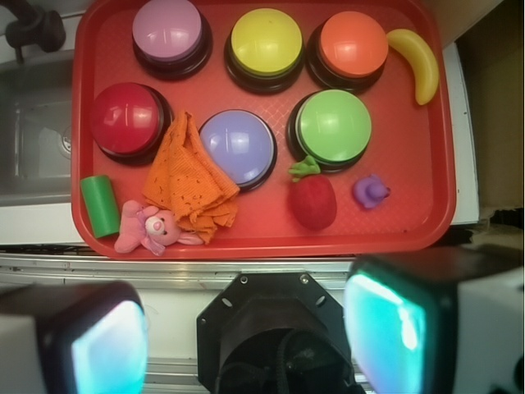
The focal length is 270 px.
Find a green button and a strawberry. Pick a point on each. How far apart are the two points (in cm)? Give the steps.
Green button: at (332, 125), depth ≈ 25.8 cm
Strawberry: at (313, 199), depth ≈ 25.1 cm
Difference across the image ≈ 7.4 cm
Depth difference = 25.8 - 25.1 = 0.7 cm
Total distance = √(difference across the image² + depth difference²) = √(7.4² + 0.7²) = 7.4 cm
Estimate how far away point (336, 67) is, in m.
0.264
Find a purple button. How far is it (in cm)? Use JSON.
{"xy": [167, 29], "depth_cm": 26.2}
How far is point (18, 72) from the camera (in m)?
0.292
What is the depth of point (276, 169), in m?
0.291
